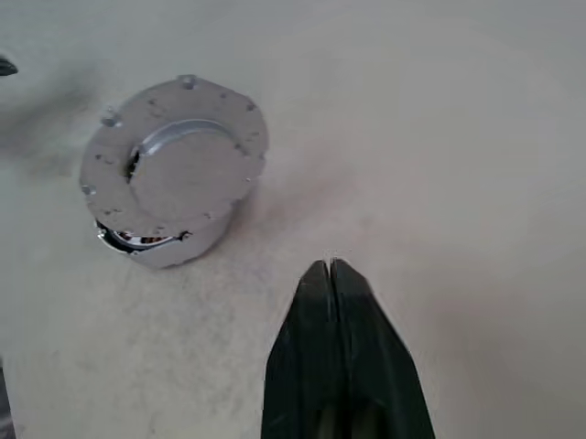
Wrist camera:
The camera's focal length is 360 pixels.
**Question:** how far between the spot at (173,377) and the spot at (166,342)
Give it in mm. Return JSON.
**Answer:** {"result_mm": 21}

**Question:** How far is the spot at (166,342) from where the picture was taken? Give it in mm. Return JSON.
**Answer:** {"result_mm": 208}

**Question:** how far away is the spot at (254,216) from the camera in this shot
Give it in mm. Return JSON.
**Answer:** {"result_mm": 233}

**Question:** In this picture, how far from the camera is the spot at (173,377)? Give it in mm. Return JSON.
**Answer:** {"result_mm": 197}

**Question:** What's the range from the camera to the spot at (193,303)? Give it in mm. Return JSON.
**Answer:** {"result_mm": 216}

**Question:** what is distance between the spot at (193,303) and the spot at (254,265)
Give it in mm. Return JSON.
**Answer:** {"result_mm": 43}

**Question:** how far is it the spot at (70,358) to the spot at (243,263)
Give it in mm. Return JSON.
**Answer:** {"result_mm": 121}

